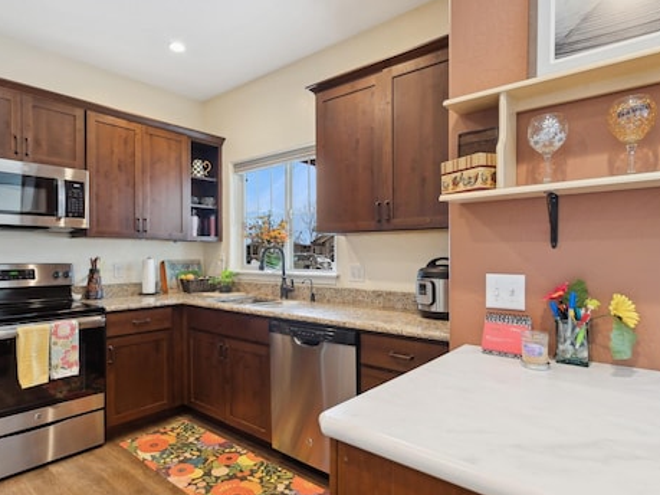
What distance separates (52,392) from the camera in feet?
7.40

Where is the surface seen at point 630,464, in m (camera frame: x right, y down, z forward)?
(0.50, 0.36, 0.72)

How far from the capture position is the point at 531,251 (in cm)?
148

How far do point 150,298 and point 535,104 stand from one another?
9.19 feet

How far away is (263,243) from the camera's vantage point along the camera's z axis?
334cm

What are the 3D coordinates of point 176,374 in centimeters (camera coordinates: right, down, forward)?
(-118, 97, 292)

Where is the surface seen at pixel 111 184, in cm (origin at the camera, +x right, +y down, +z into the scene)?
(-167, -47, 288)

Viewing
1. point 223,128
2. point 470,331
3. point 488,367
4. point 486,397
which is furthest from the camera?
point 223,128

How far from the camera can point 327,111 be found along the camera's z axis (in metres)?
2.57

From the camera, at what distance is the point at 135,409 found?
2.67 meters

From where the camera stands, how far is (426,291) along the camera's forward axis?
216cm

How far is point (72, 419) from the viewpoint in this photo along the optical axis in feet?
7.62

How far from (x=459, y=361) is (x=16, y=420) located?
241cm

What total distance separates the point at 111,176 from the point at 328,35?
1.91 m

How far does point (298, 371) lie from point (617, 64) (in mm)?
1923

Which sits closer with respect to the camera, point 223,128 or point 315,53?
point 315,53

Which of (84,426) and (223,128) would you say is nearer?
(84,426)

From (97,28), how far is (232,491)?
3.03 m

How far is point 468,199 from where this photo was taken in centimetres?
150

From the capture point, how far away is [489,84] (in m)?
1.56

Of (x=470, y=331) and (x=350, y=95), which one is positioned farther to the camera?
(x=350, y=95)

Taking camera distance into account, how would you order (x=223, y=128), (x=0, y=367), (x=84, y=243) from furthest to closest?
(x=223, y=128)
(x=84, y=243)
(x=0, y=367)

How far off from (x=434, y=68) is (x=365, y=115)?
0.45 m
